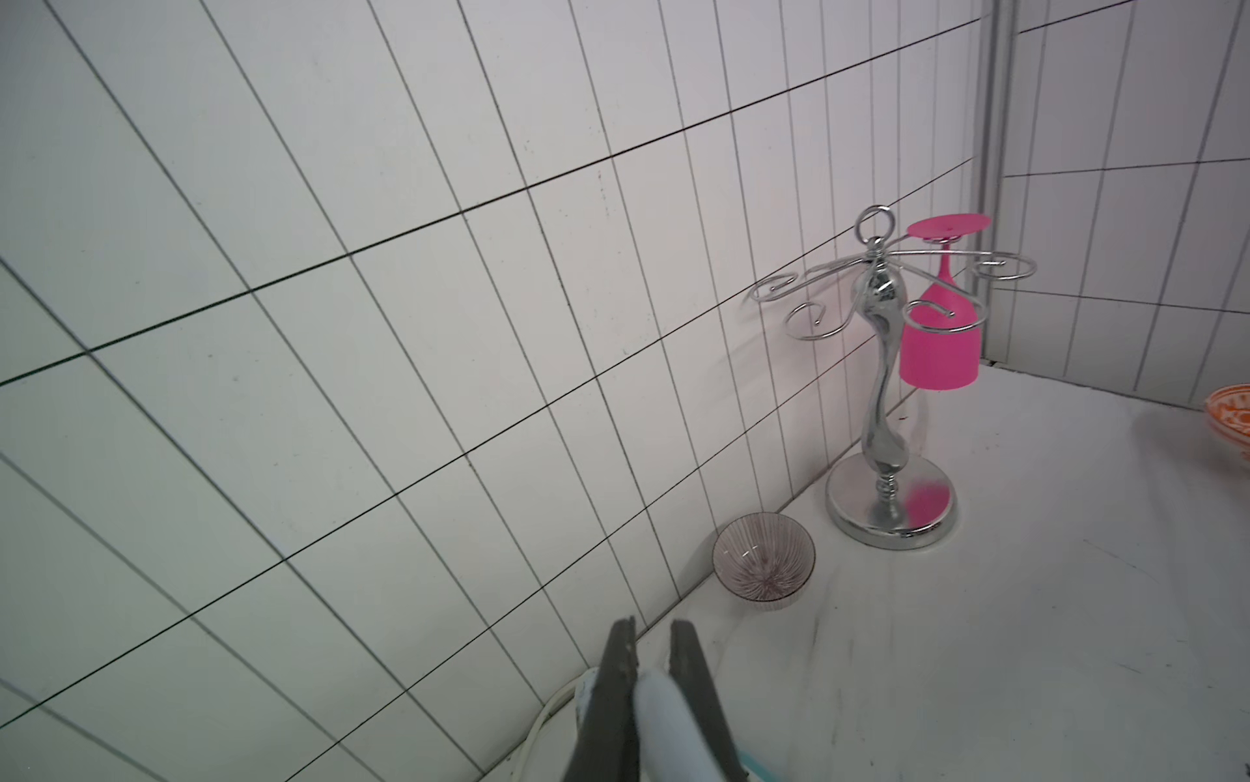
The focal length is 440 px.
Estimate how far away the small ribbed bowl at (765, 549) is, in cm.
47.2
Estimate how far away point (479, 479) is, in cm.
37.5
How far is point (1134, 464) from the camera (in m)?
0.503
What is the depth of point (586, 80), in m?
0.336
